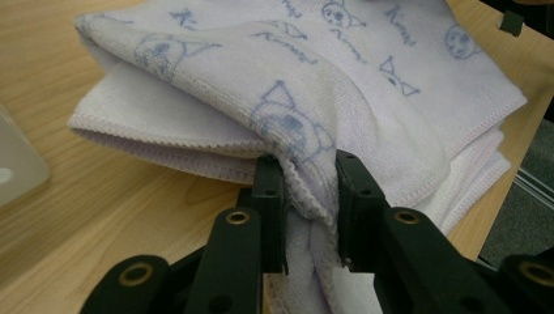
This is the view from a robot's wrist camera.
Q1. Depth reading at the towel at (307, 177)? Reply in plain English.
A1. Depth: 8.8 centimetres.

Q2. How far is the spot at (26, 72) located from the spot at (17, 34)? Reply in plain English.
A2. About 3.8 centimetres.

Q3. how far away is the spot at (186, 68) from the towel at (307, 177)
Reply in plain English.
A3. My estimate is 5.3 centimetres.

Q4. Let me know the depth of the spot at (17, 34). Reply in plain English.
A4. The depth is 19.1 centimetres.

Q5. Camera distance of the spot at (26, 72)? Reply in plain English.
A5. 17.6 centimetres.

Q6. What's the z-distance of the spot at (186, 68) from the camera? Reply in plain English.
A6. Roughly 9.2 centimetres.

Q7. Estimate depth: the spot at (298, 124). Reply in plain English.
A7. The depth is 9.1 centimetres.

